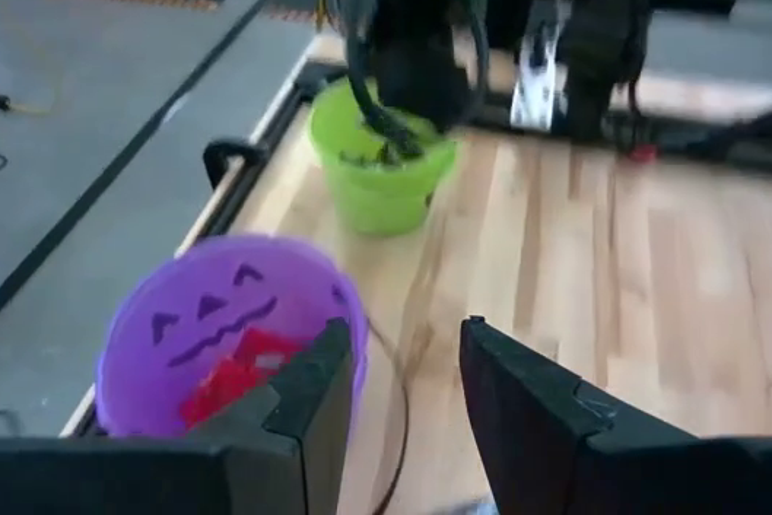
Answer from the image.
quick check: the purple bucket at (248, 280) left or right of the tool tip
Left

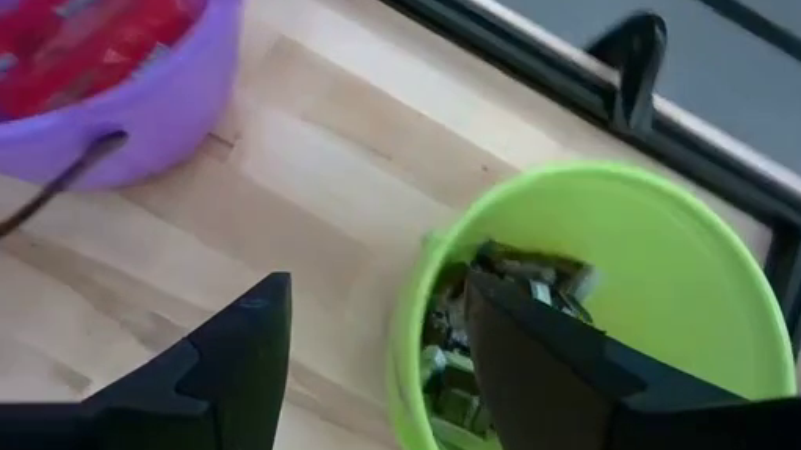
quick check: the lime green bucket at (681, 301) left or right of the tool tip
Right

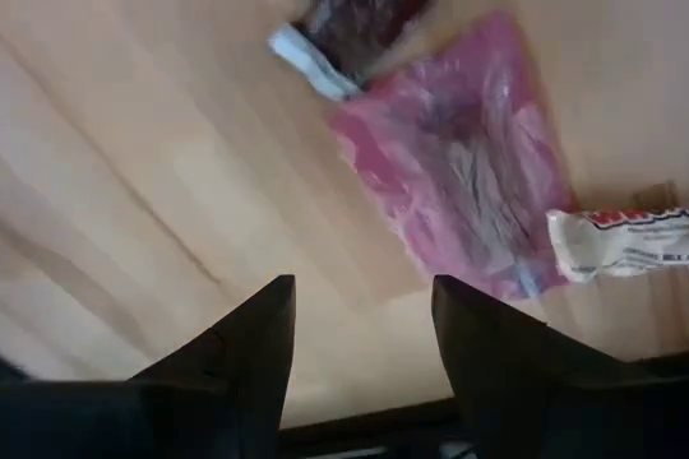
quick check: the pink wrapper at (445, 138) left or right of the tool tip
Right

